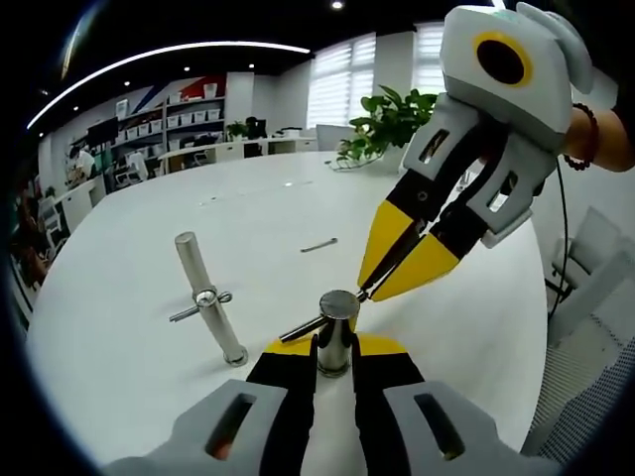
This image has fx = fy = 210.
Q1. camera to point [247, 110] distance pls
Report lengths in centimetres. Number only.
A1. 430.1

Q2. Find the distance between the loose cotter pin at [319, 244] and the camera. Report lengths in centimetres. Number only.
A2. 26.7

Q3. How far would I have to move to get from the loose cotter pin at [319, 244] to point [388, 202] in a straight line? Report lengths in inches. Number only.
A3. 6.6

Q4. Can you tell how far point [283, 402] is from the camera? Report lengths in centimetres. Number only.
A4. 5.0

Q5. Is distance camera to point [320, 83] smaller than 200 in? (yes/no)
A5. yes

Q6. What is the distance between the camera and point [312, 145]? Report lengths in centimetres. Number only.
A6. 314.4

